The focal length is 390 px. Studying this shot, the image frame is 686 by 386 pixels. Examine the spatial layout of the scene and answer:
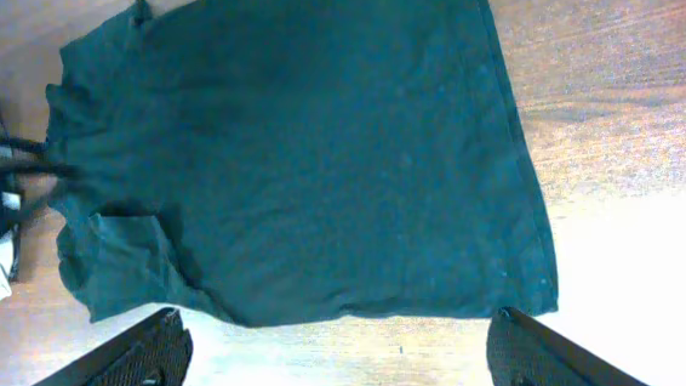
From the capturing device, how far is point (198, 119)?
17.12 inches

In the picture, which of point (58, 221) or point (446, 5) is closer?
point (446, 5)

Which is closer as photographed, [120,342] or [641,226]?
[120,342]

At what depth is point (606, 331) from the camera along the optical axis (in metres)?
0.302

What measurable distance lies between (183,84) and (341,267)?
274 millimetres

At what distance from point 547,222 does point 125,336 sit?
1.040 feet

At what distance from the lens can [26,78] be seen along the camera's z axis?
21.76 inches

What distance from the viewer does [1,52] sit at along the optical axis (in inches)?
22.59

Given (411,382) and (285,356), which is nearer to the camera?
(411,382)

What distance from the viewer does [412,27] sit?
35.7cm

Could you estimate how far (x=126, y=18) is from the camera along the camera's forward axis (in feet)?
1.541

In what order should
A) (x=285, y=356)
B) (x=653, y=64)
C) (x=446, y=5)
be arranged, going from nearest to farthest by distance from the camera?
(x=653, y=64) < (x=446, y=5) < (x=285, y=356)

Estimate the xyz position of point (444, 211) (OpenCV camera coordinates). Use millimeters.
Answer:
(88, 16, 344)

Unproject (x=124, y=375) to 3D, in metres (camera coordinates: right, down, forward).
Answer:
(-0.039, 0.032, 0.069)

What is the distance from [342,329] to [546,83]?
28.1cm

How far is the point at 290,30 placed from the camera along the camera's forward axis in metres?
0.400

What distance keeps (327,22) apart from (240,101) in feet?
0.402

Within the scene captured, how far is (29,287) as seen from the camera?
53.7 cm

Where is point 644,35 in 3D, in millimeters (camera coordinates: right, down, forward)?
(228, -119, 297)

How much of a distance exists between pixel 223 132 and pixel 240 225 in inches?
4.01

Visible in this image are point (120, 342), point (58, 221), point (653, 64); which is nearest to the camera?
point (120, 342)

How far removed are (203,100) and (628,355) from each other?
453mm

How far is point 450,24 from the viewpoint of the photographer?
34.5cm
